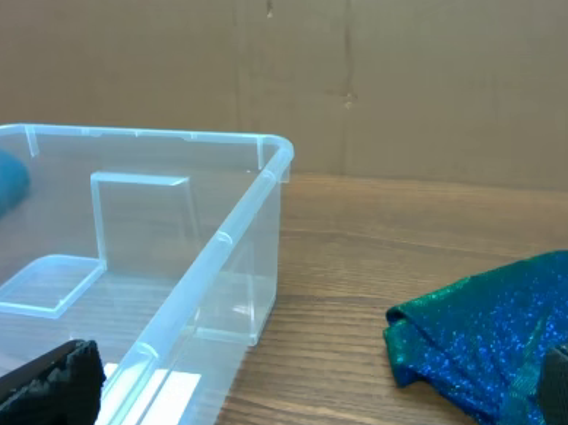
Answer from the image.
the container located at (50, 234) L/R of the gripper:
left
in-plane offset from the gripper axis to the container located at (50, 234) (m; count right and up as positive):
(-0.259, -0.151)
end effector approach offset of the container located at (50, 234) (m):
0.319
